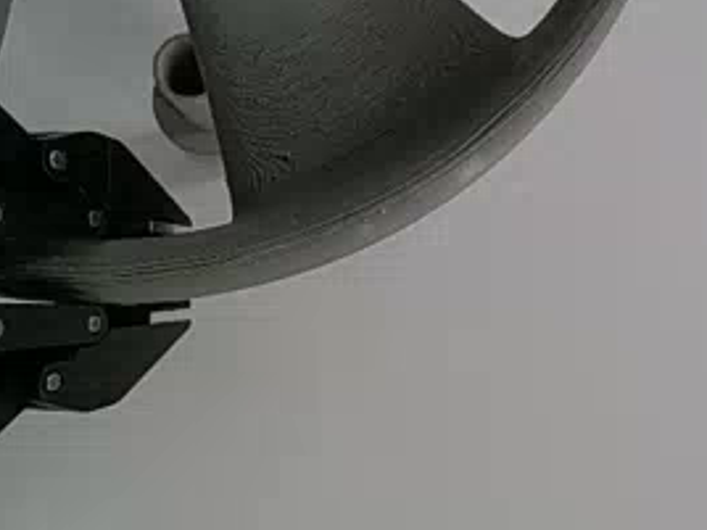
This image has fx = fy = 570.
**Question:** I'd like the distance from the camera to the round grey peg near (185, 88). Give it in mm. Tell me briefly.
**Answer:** It's 318 mm away.

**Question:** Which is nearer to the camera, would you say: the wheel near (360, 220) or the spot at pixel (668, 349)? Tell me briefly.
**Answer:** Closer: the wheel near (360, 220)

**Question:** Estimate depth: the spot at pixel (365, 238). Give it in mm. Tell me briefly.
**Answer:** Maybe 124 mm.

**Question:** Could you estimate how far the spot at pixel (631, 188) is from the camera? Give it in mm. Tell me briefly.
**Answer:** It's about 395 mm away.

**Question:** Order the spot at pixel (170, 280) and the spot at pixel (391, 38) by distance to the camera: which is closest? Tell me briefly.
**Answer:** The spot at pixel (170, 280).

